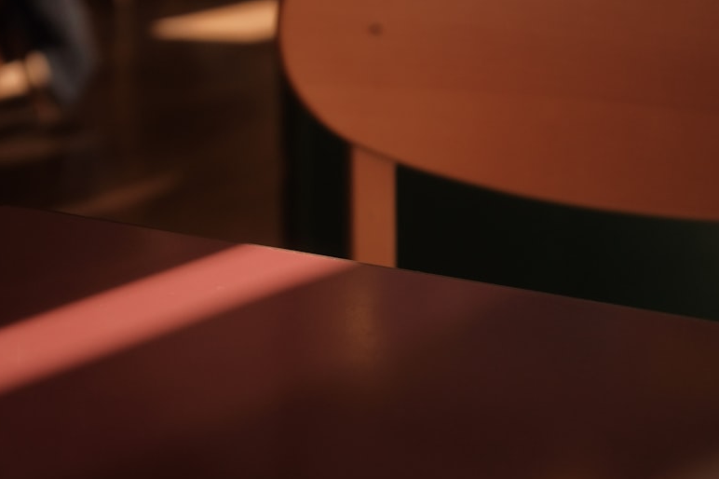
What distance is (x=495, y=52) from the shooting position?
2.23 feet

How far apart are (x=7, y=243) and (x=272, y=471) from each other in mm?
231

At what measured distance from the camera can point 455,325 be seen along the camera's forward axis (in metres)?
0.43

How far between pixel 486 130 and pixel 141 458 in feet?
1.35

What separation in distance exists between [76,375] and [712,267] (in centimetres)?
89

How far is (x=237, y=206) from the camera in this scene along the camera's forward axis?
215 centimetres

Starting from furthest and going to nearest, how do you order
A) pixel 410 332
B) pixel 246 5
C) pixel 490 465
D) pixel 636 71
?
pixel 246 5 → pixel 636 71 → pixel 410 332 → pixel 490 465

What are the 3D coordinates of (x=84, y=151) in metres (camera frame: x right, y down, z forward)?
(-0.66, -0.21, 2.41)

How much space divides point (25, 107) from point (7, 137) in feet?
0.69

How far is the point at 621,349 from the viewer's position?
42cm

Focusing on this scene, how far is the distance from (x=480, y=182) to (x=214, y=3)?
9.83 feet

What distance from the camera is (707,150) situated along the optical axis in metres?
0.67

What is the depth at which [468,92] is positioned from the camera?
0.70m

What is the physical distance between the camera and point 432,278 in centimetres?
47

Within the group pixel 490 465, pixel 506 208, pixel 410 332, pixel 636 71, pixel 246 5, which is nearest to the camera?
pixel 490 465

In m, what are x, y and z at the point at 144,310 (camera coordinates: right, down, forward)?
(-0.09, 0.03, 0.45)

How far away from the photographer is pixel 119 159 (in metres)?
2.37

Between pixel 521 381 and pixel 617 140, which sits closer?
pixel 521 381

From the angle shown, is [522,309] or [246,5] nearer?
[522,309]

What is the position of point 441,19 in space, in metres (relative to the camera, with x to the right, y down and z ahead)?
(0.05, -0.14, 0.68)

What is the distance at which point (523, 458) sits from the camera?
357 mm

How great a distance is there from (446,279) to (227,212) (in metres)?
1.68

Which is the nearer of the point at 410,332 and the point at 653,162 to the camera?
the point at 410,332
